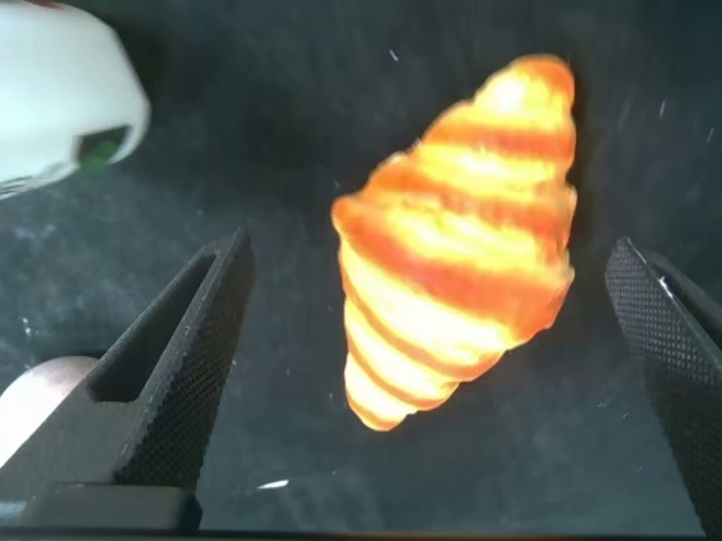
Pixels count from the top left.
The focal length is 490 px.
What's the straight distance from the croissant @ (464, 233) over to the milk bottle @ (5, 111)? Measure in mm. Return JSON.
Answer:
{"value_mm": 128}
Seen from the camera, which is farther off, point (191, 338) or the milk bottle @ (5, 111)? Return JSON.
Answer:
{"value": "milk bottle @ (5, 111)"}
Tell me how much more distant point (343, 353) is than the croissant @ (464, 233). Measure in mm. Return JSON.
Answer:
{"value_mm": 77}
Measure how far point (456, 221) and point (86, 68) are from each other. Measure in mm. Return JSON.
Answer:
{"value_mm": 128}
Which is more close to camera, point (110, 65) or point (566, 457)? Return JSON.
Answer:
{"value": "point (110, 65)"}
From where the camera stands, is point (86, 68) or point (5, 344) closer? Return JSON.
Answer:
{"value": "point (86, 68)"}
